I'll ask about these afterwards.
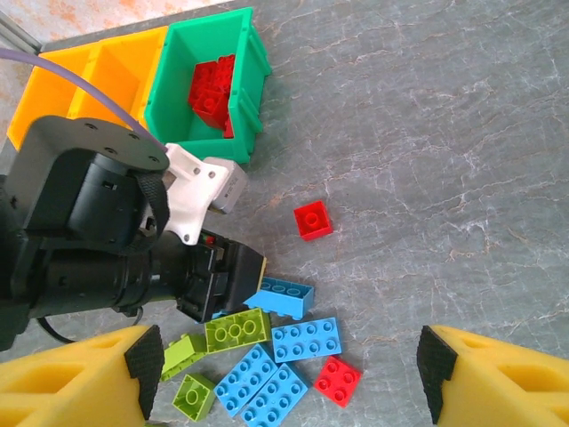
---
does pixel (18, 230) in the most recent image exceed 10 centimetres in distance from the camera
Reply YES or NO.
YES
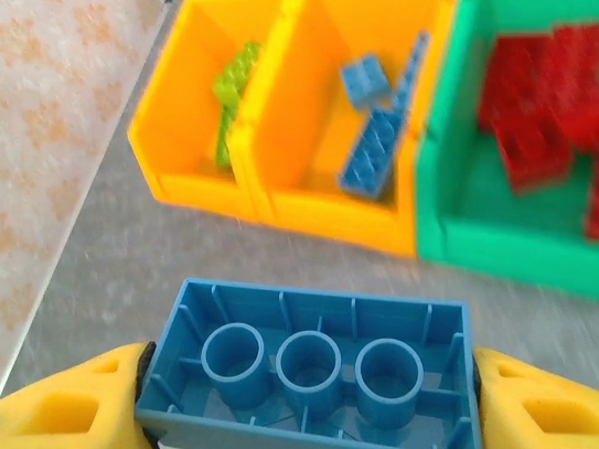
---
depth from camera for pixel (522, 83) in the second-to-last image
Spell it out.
thirty-six centimetres
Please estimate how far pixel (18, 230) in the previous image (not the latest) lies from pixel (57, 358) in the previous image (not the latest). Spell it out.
fourteen centimetres
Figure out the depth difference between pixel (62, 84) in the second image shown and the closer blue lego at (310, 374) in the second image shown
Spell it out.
forty-three centimetres
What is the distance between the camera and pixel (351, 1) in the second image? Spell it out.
thirty-one centimetres
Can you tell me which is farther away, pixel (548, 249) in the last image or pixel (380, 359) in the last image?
pixel (548, 249) in the last image
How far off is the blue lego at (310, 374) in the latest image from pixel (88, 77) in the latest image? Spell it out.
fifty-seven centimetres
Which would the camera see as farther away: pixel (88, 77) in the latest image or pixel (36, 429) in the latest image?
pixel (88, 77) in the latest image
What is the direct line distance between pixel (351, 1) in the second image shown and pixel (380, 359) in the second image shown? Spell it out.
twenty-nine centimetres
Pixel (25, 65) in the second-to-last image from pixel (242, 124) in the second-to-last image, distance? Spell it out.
sixty-five centimetres
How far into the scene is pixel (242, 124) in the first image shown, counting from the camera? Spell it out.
thirty-nine centimetres
